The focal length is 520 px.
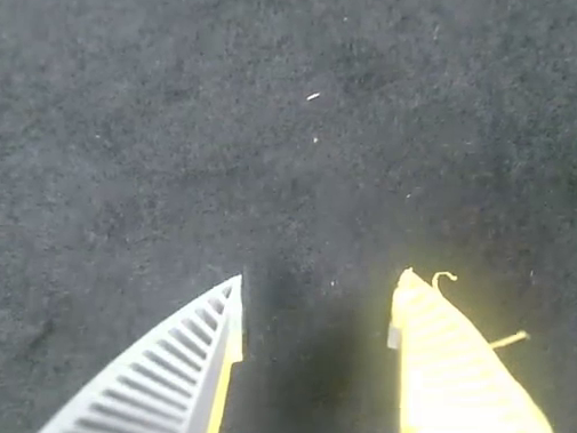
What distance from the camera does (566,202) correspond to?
0.455 ft

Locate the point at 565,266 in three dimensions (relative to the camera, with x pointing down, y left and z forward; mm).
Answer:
(14, -77, 143)

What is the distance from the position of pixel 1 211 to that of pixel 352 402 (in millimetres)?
109

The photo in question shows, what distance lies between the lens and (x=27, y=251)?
0.458 ft

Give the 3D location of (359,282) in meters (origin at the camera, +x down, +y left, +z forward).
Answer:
(0.018, -0.019, 0.142)

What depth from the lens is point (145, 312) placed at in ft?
0.472

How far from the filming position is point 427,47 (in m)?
0.131

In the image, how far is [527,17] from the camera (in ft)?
0.427

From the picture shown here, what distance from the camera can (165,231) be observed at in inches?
5.48

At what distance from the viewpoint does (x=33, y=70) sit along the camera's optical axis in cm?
13.1

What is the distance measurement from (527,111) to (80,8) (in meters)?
0.115

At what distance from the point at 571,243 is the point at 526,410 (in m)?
0.076

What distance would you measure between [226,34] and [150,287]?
69 mm

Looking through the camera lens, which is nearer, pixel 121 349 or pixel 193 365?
pixel 193 365

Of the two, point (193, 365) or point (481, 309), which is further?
point (481, 309)

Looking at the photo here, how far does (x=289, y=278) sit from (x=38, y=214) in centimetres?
6.8

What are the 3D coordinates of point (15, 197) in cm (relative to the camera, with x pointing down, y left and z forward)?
(-0.5, 7.1, 13.7)

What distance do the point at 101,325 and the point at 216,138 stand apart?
60mm

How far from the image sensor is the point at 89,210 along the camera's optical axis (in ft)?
0.452

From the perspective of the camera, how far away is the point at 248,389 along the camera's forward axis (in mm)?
150
